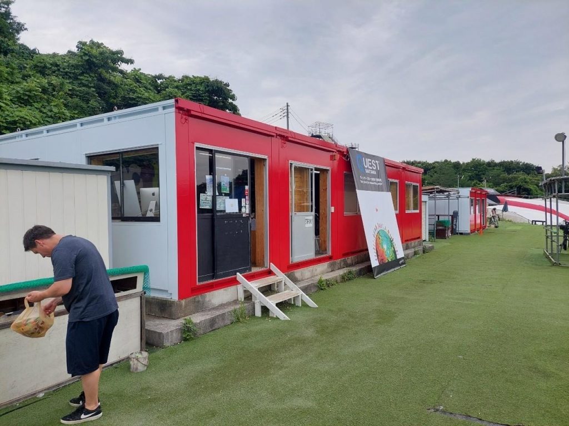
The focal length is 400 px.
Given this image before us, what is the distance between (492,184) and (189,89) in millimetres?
60581

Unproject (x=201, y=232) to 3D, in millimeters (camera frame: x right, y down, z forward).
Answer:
(-1130, 262, 5426)

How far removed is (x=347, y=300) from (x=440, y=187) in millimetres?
13547

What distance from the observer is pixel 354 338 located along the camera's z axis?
476cm

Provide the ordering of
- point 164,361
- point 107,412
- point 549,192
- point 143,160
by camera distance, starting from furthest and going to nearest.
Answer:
point 549,192
point 143,160
point 164,361
point 107,412

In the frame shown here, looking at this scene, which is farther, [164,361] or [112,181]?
[112,181]

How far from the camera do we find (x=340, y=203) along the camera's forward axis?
8.82 m

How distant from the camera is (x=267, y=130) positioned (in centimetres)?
650

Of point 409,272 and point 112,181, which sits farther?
point 409,272

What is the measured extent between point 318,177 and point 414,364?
17.0 ft

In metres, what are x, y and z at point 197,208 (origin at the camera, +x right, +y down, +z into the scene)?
(-1.18, -0.06, 5.36)

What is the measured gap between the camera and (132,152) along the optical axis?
5.36 meters

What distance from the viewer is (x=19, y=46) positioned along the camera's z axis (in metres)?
21.0

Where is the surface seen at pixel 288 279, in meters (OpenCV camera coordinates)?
(0.07, 1.09, 6.43)

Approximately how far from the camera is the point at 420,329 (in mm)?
5086

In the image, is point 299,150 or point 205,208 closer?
point 205,208

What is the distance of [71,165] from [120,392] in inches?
89.6

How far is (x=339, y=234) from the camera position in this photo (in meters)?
8.73

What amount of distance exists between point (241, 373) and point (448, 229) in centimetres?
1750

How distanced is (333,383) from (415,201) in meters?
10.9

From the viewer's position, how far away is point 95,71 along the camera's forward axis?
69.8 feet

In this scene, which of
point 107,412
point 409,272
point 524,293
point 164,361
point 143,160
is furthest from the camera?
point 409,272

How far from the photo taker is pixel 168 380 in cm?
365
